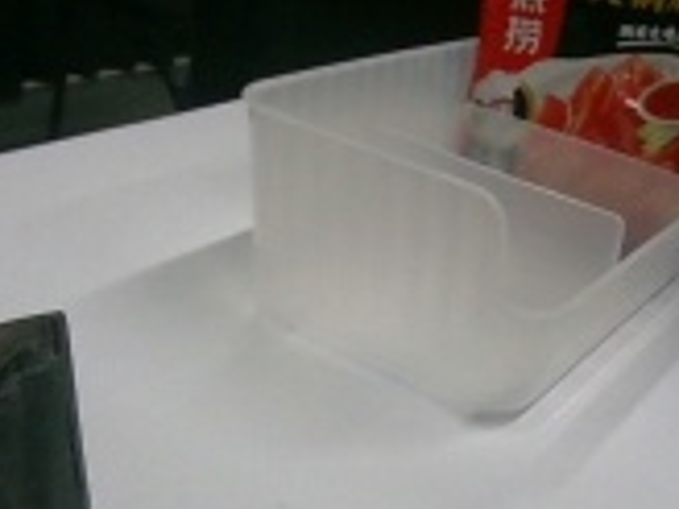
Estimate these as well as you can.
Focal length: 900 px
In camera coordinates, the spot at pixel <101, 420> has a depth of 31 centimetres.
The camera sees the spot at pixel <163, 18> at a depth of 181 centimetres.
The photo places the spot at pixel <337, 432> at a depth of 32 centimetres.
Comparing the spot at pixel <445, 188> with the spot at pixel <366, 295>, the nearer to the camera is the spot at pixel <445, 188>.
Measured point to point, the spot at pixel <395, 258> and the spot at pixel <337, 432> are 7 centimetres apart.
